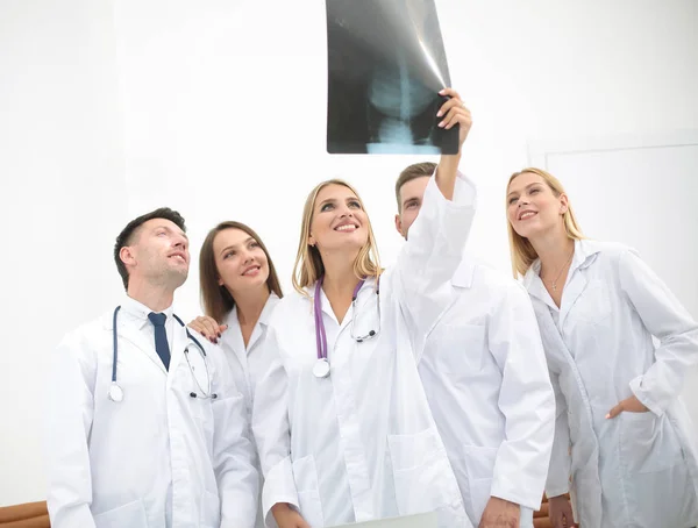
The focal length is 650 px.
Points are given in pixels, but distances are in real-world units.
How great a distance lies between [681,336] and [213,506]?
134 centimetres

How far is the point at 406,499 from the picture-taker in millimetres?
1463

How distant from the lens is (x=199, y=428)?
5.62 feet

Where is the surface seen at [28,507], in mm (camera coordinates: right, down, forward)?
(-1033, 785, 2080)

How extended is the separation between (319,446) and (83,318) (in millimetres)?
1470

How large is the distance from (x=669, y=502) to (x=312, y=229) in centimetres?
124

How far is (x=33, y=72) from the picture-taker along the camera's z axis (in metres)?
2.42

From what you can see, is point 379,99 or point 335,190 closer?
point 379,99

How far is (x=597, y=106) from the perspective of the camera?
306 centimetres

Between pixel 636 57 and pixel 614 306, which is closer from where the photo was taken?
pixel 614 306

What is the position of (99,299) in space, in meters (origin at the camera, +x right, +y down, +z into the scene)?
(-1.08, 0.15, 2.79)

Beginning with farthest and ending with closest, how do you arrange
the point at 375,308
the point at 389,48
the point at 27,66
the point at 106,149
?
the point at 106,149 → the point at 27,66 → the point at 375,308 → the point at 389,48

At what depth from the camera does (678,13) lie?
308 centimetres

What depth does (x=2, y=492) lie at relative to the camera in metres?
2.07

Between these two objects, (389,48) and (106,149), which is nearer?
(389,48)

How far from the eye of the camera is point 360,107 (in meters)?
1.18

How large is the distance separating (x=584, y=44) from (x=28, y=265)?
2.62 metres

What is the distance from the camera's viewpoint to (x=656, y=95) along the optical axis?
10.1 feet

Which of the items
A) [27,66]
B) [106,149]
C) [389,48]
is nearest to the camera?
[389,48]

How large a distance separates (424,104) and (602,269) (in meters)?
0.97

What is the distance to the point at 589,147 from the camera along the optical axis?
3.02 meters

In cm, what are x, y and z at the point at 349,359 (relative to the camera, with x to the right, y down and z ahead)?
(0, 23, 157)

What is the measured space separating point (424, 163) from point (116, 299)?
1.74 m
